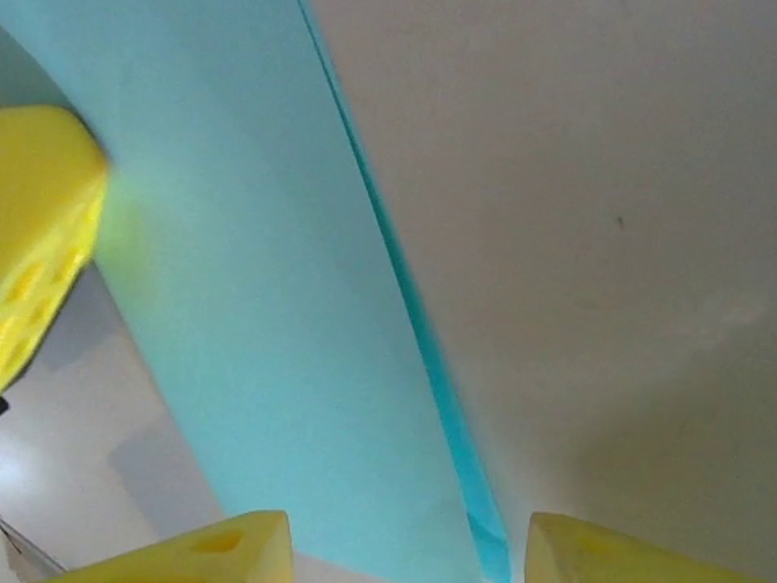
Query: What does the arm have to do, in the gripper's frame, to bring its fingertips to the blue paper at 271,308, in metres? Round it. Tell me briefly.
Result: 0.03 m left, 0.02 m up and 0.04 m forward to get there.
